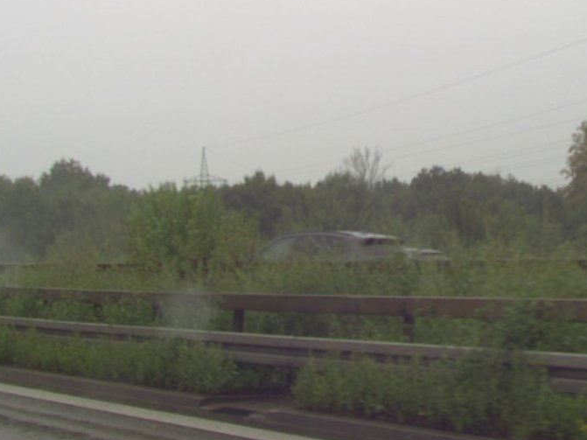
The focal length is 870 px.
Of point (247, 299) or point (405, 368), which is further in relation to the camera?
point (247, 299)

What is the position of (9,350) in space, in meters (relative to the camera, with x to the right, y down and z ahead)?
(-3.87, 1.74, 12.17)

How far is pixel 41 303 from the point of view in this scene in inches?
491

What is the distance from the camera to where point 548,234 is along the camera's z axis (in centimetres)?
854

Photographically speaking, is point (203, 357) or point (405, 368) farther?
point (203, 357)

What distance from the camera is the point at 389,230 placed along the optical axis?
10600 mm

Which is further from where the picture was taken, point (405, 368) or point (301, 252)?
point (301, 252)

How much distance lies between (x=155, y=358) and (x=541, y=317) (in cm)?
480

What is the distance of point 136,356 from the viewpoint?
10.3m

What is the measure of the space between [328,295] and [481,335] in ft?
9.94

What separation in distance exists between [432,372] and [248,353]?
8.41 feet

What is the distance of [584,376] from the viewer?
6556 mm

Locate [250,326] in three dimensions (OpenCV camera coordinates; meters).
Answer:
(-0.51, 1.28, 10.82)

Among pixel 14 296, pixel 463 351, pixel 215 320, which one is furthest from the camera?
pixel 14 296

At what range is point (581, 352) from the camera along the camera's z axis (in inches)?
268

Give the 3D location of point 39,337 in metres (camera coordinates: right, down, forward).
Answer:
(-3.39, 1.54, 11.95)

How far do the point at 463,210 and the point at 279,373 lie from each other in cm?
2762

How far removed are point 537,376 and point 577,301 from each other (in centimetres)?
67

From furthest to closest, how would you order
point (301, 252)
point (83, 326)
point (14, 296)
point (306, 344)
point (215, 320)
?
point (14, 296) > point (83, 326) > point (301, 252) > point (215, 320) > point (306, 344)

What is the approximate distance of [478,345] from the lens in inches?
292

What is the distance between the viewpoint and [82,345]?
36.3 ft

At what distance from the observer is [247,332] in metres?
10.0

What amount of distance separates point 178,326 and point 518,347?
4316mm
